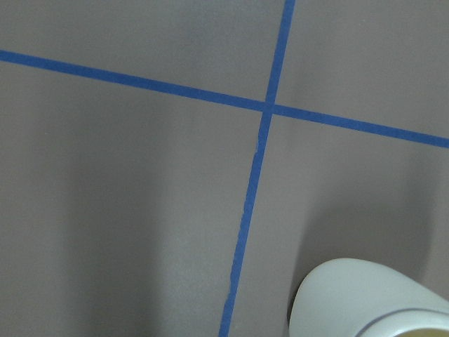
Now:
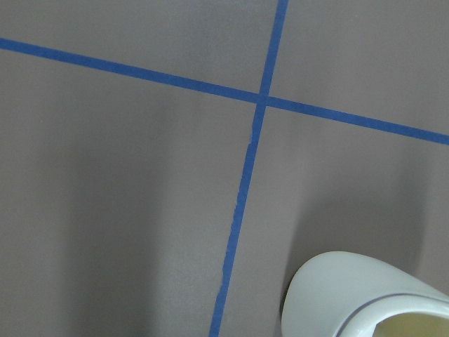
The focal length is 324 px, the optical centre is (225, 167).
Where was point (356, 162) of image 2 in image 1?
[363, 169]
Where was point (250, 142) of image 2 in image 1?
[256, 150]
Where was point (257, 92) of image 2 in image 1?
[263, 100]
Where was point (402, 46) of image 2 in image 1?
[410, 50]
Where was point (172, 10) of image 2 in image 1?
[175, 18]
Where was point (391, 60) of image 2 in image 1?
[399, 64]
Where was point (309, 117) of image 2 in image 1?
[316, 124]
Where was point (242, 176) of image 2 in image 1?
[248, 185]
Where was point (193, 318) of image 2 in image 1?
[202, 325]
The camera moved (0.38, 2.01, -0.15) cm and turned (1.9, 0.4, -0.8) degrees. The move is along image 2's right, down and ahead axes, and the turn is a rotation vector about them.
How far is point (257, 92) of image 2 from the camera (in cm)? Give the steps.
Same point in image 1: (263, 100)
Lens distortion: small
Corrected for the turn = (263, 100) rotated by (-1.9, -0.4, 0.8) degrees = (261, 112)
Parallax in y = 112 - 92 = 20 px
Pixels from centre = 112 - 167 = -55 px
Depth = (focal length * move down - pixels from centre * move ahead) / parallax = (324 * 2.01 - (-55) * (-0.15)) / 20 = (651.24 - 8.25) / 20 = 642.99 / 20 = 32.1 cm
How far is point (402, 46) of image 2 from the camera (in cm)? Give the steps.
Same point in image 1: (410, 50)
Lens distortion: small
Corrected for the turn = (410, 50) rotated by (-1.9, -0.4, 0.8) degrees = (406, 65)
Parallax in y = 65 - 46 = 19 px
Pixels from centre = 65 - 167 = -102 px
Depth = (focal length * move down - pixels from centre * move ahead) / parallax = (324 * 2.01 - (-102) * (-0.15)) / 19 = (651.24 - 15.3) / 19 = 635.94 / 19 = 33.5 cm
